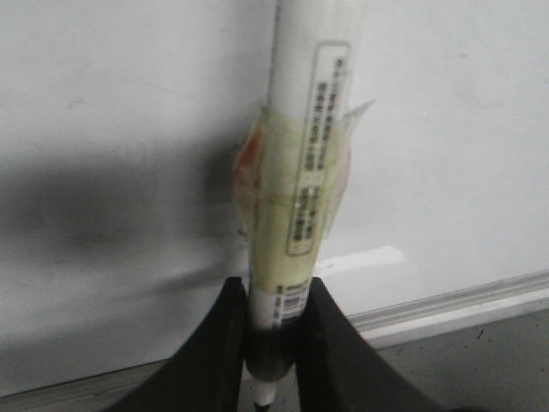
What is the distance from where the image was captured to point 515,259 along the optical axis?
0.559 feet

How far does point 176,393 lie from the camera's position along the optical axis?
0.06 m

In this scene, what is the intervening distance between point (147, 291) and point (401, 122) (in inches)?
3.94

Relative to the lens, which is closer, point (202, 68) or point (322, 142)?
point (322, 142)

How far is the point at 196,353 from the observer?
2.99 inches

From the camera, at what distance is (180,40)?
0.347 ft

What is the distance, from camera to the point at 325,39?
6.5 centimetres

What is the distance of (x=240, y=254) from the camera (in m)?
0.14

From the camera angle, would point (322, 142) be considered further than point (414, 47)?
No

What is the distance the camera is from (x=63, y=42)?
0.10 m

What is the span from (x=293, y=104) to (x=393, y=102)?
6.3 cm

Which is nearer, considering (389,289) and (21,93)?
(21,93)

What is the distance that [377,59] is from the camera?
0.12 m

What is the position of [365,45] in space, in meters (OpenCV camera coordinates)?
(0.024, -0.038, 0.114)

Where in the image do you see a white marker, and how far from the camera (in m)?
(304, 146), 0.075 m

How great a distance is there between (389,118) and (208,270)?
0.08 m

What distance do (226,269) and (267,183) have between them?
7.2cm

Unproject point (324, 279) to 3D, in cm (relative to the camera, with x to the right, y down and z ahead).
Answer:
(1.8, 3.3, 15.6)
